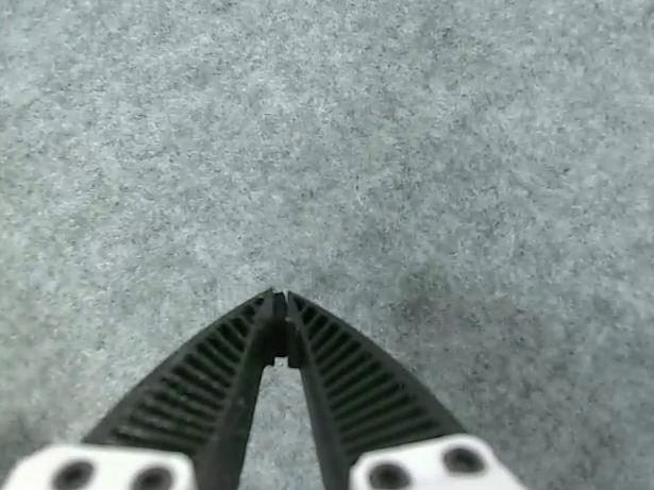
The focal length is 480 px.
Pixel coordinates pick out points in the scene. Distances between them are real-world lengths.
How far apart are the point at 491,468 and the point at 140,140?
0.646ft

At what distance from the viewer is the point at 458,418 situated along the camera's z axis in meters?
0.190

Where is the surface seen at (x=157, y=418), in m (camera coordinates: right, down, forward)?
(-0.031, 0.031, 0.088)

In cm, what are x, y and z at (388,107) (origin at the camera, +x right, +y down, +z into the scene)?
(2.7, -6.0, 21.2)

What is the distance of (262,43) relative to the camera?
220mm

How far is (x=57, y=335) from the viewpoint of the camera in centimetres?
20.4

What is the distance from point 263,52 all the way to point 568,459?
210 millimetres

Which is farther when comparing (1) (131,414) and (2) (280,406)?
(2) (280,406)

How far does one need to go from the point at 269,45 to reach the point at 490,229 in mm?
128

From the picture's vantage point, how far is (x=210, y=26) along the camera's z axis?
0.223 meters

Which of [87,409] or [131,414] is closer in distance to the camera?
[131,414]

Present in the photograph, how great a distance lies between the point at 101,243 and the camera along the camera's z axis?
210mm

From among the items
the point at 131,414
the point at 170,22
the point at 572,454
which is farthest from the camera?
the point at 170,22

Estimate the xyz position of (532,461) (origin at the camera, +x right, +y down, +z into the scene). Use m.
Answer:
(0.077, 0.082, 0.186)

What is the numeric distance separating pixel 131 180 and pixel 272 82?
0.077m

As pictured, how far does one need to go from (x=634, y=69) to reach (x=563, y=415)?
147 mm

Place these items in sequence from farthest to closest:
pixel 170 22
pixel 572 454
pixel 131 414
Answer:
pixel 170 22
pixel 572 454
pixel 131 414

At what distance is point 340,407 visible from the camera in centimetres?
9.3

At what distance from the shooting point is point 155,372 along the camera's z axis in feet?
0.323

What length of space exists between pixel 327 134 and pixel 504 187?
7.8 cm

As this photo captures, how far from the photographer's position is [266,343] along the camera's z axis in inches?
4.81

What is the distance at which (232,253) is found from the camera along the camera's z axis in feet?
0.677

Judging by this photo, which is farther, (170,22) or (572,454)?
(170,22)
